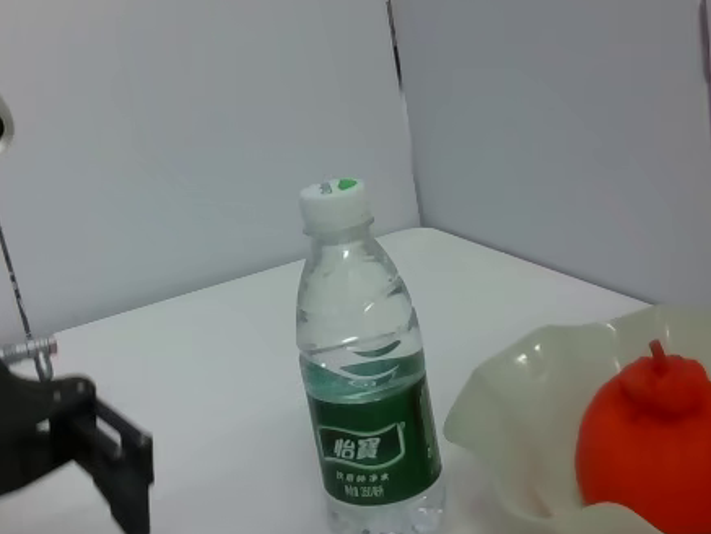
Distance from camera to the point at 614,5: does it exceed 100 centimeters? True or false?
false
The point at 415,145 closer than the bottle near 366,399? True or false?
false
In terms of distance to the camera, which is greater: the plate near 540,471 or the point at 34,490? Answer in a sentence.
The point at 34,490 is the more distant one.
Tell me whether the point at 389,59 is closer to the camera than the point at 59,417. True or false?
false
